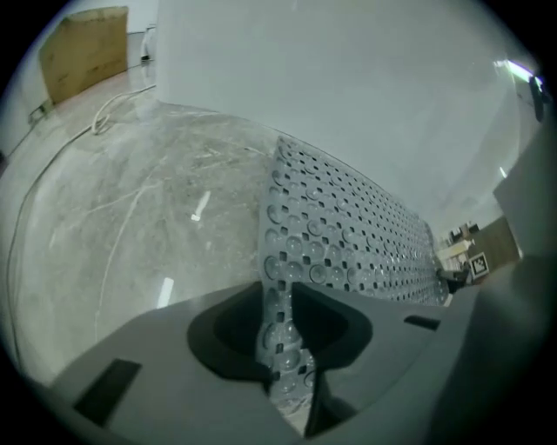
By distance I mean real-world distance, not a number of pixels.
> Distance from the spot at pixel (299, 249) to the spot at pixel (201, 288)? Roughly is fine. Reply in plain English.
I'd say 0.10m.
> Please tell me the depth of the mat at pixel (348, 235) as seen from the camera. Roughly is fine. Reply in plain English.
0.15m or so.
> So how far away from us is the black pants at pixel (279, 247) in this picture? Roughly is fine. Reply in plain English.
I can't spot any black pants.
